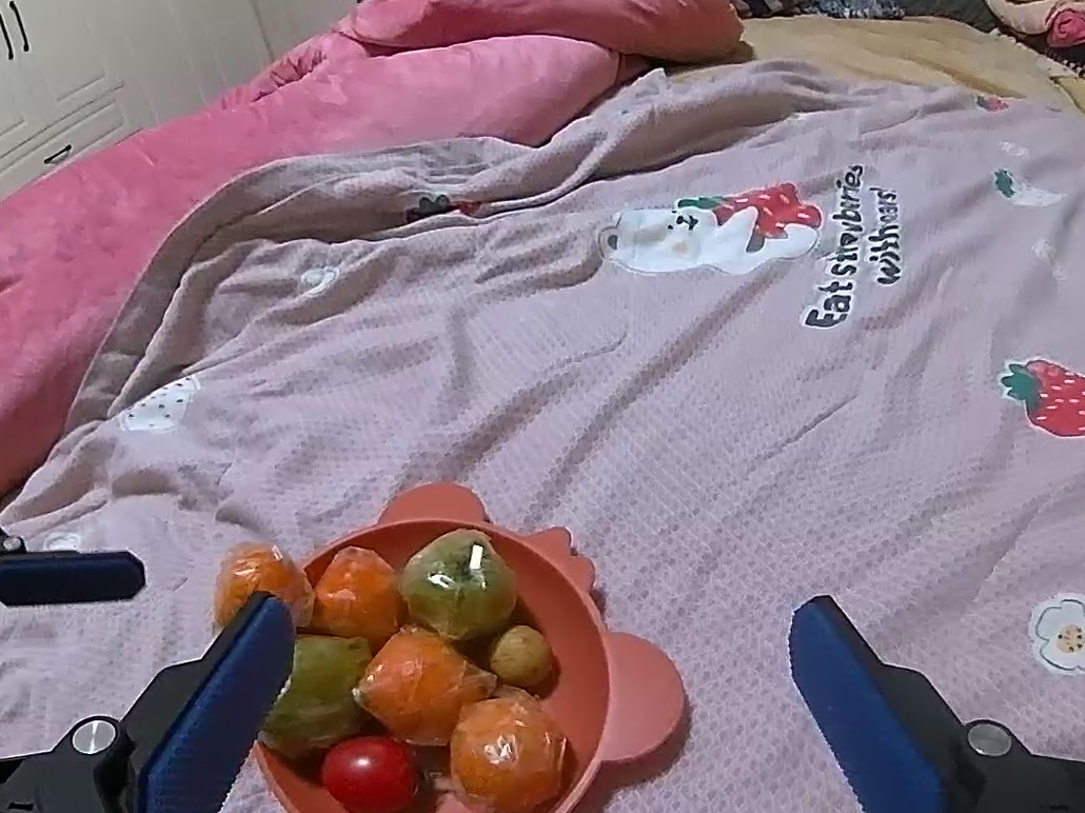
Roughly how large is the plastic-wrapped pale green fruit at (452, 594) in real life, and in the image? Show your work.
Real span ≈ 3.8 cm
Opposite edges: (415, 622), (502, 559)
Span in pixels = √((502 - 415)² + (622 - 559)²) = 107 px
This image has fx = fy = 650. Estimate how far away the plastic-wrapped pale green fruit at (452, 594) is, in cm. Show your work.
Depth = focal length × real span / span in pixels = 650 × 3.8 / 107 = 23.1 cm
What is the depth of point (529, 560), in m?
0.24
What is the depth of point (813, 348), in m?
0.31
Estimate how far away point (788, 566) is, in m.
0.23
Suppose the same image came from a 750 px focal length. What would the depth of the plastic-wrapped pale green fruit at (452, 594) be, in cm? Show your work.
Depth = focal length × real span / span in pixels = 750 × 3.8 / 107 = 26.6 cm
